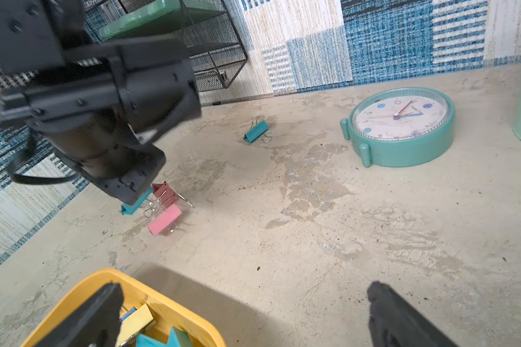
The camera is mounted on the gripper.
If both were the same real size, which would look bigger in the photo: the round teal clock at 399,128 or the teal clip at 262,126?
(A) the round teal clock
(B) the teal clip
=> A
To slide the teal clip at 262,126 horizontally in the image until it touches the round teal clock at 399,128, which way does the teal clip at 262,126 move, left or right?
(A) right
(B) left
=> A
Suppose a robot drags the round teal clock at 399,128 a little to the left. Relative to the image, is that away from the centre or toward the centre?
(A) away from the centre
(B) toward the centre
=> B
